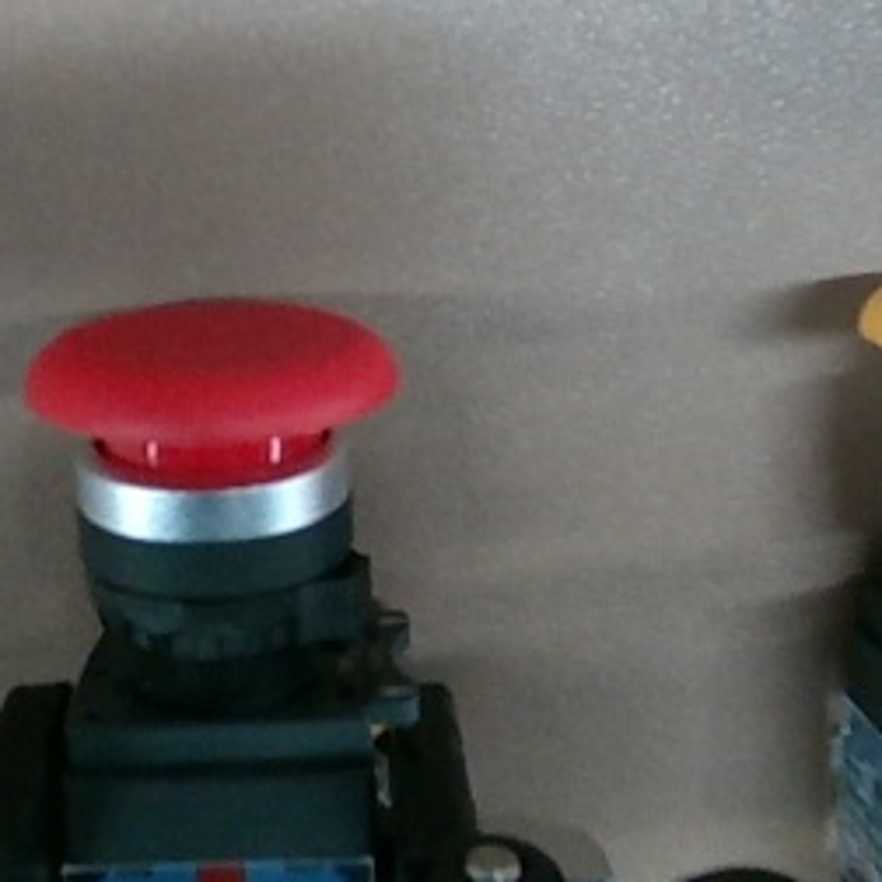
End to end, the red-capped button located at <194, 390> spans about 3.6 centimetres.
